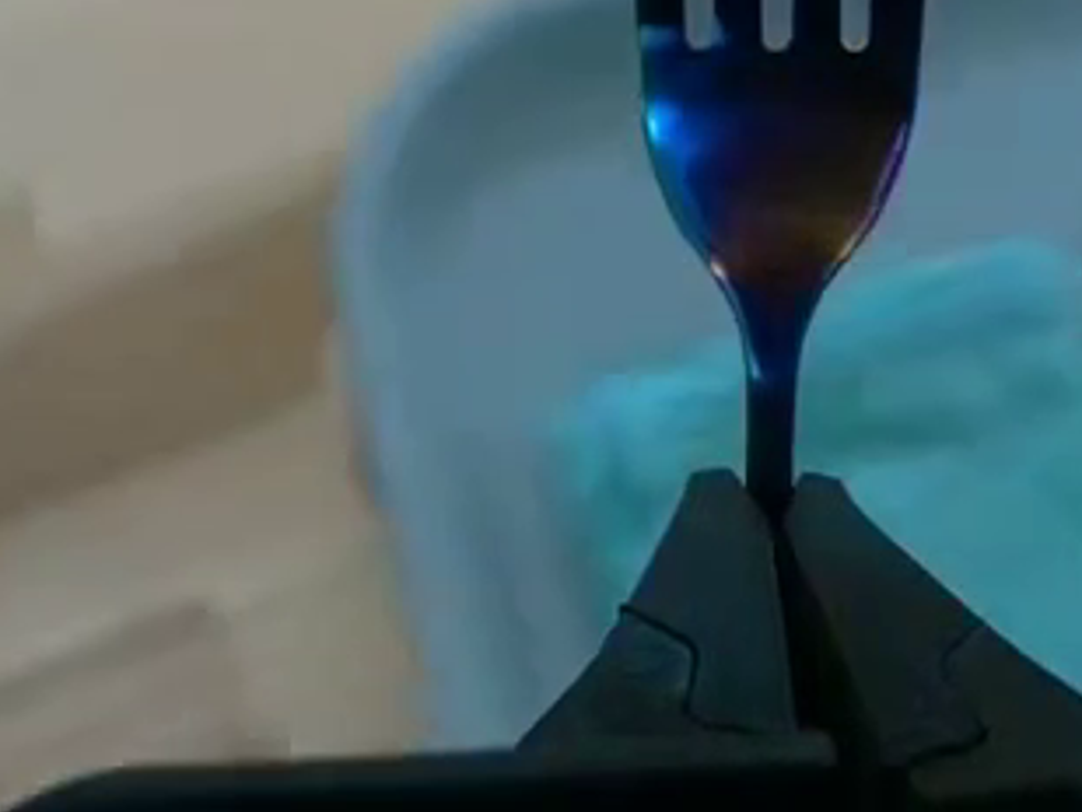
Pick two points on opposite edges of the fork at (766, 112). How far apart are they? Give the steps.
True size: about 2.4 cm
Endpoints: (646, 112), (912, 112)
Apparent size = 912 - 646 = 266 px
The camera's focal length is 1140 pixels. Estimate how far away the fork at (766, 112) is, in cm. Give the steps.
Distance from the camera = focal length * true size / apparent size = 1140 * 2.4 / 266 = 10.3 cm
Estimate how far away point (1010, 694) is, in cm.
6.5
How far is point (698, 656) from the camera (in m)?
0.069
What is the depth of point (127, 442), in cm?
26.1
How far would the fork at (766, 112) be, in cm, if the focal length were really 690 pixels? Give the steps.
Distance from the camera = focal length * true size / apparent size = 690 * 2.4 / 266 = 6.2 cm
